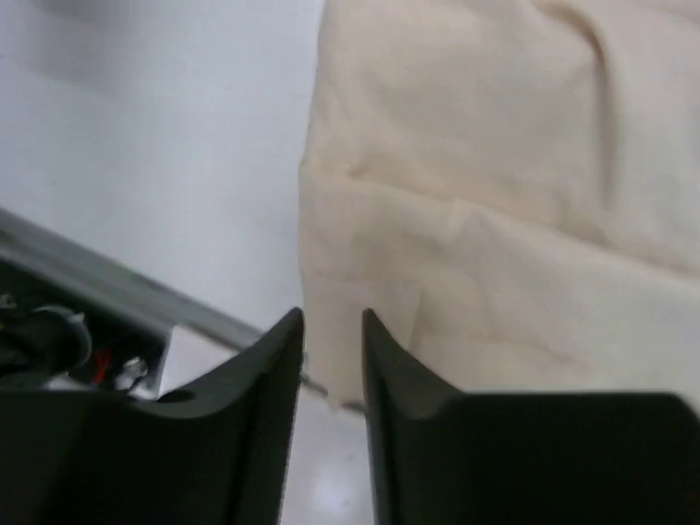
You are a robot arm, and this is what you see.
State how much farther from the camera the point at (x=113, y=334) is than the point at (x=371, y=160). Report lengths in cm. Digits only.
13.8

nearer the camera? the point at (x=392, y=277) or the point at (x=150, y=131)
point at (x=392, y=277)

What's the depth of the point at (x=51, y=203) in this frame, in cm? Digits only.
36.9

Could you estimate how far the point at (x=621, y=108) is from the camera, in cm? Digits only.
21.8

